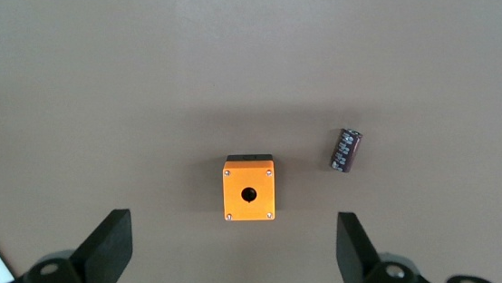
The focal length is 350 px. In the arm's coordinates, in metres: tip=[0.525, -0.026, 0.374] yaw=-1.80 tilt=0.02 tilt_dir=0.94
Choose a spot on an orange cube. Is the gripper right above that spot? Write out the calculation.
Orange cube: at (250, 189)
Going straight down, the gripper lands at: (254, 105)
Error right in the picture ≈ -0.007 m
Error up in the picture ≈ -0.117 m
Picture right, in the arm's axes = (cos(yaw), sin(yaw)) = (cos(-1.80), sin(-1.80)) = (-0.227, -0.974)
Picture up, in the arm's axes = (-sin(yaw), cos(yaw)) = (0.974, -0.227)
Move = error right * picture right + error up * picture up = -0.007 * (-0.227, -0.974) + (-0.117) * (0.974, -0.227) = (-0.112, 0.033) m
Goal = tip + move = (0.525, -0.026) + (-0.112, 0.033) = (0.413, 0.007) m
Distance to move = sqrt((-0.112)^2 + 0.033^2) = 0.117 m
Lined up (within 0.02 m)? 0.117 >= 0.02, so no
